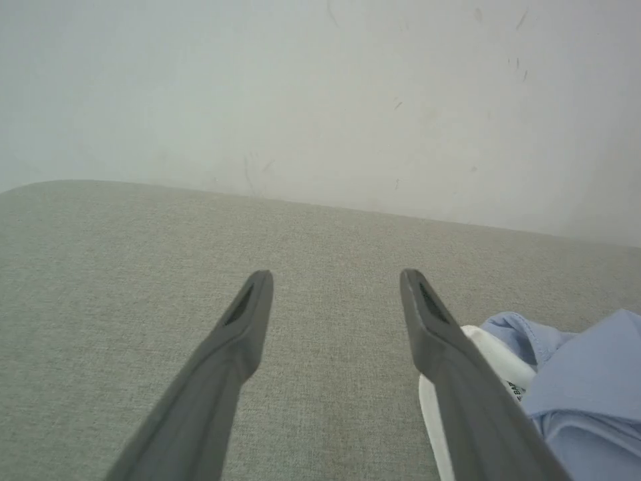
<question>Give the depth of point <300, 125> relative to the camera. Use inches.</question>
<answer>21.2 in</answer>
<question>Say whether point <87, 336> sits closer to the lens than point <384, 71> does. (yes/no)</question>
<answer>Yes</answer>
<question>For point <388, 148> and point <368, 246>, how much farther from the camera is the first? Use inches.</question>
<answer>7.4 in</answer>
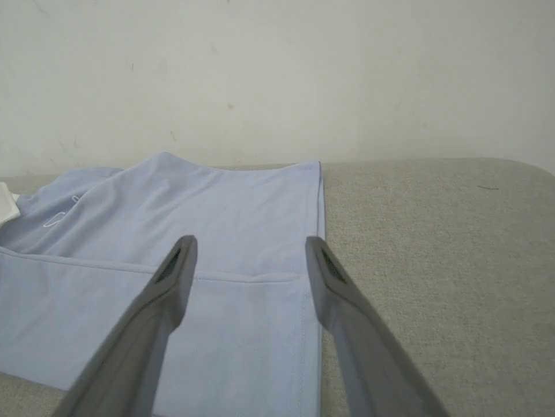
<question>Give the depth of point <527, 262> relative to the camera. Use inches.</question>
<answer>10.0 in</answer>
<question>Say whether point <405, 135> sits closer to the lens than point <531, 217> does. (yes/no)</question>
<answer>No</answer>
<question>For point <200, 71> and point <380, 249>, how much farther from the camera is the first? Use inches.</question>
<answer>7.2 in</answer>
